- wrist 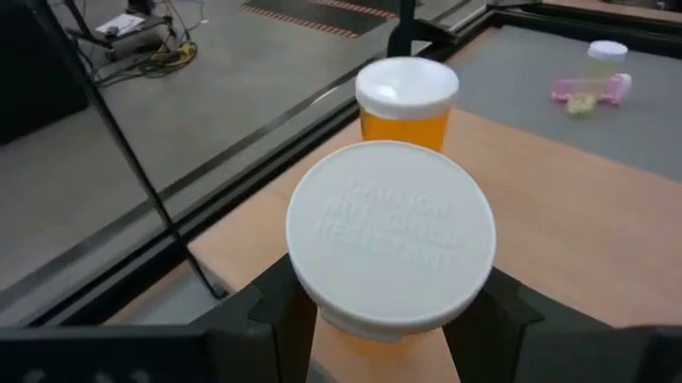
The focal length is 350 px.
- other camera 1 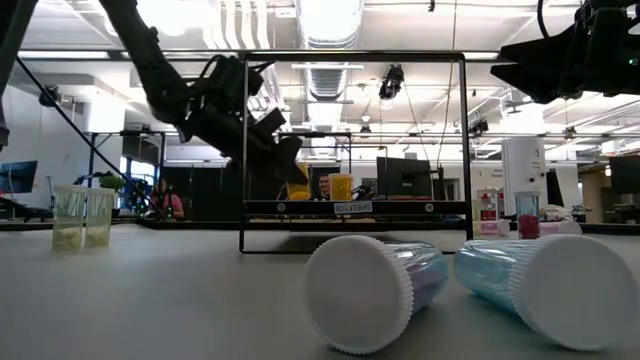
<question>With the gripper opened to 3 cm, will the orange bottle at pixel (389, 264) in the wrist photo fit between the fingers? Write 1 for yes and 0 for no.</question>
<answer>0</answer>
